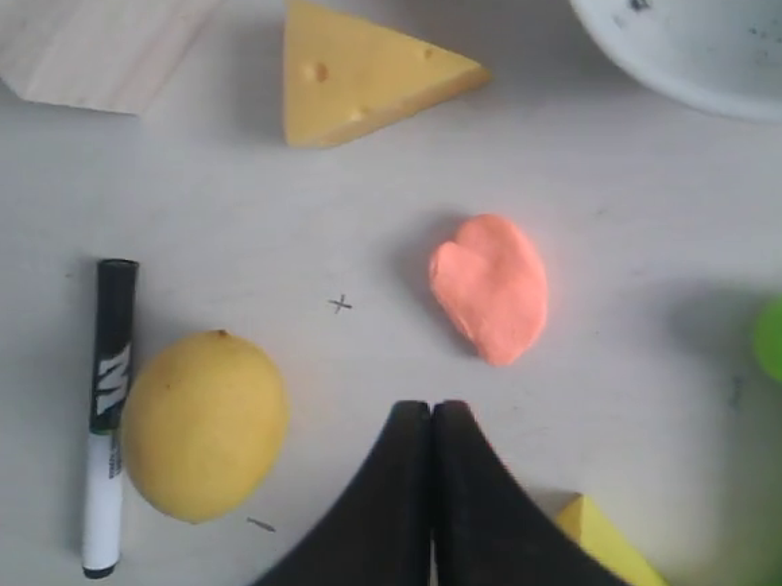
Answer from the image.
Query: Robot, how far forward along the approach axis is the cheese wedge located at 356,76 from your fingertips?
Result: approximately 13.7 cm
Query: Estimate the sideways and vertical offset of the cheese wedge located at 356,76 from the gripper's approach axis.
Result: 2.3 cm to the left / 5.5 cm up
